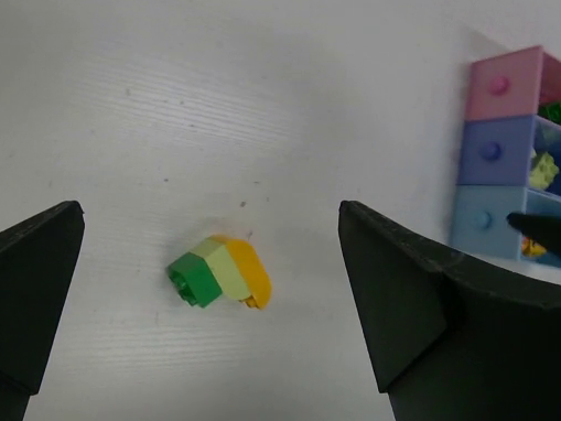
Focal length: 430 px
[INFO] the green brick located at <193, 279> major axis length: 42 mm
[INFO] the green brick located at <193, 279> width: 28 mm
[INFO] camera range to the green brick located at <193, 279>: 312 mm
